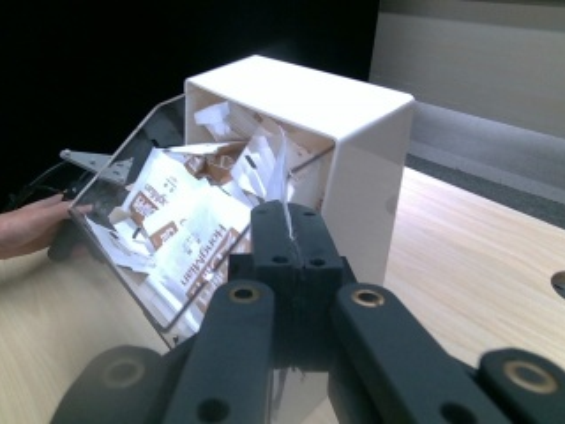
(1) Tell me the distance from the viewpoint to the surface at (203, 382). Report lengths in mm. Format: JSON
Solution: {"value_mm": 50}
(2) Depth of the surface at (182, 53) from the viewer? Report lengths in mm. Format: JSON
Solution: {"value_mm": 868}
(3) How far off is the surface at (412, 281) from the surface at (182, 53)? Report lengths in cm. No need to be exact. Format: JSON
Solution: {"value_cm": 72}
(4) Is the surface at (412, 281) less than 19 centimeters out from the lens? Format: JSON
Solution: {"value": false}
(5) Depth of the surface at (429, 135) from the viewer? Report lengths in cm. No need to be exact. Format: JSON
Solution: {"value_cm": 187}
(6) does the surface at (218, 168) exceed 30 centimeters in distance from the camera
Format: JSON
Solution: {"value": false}
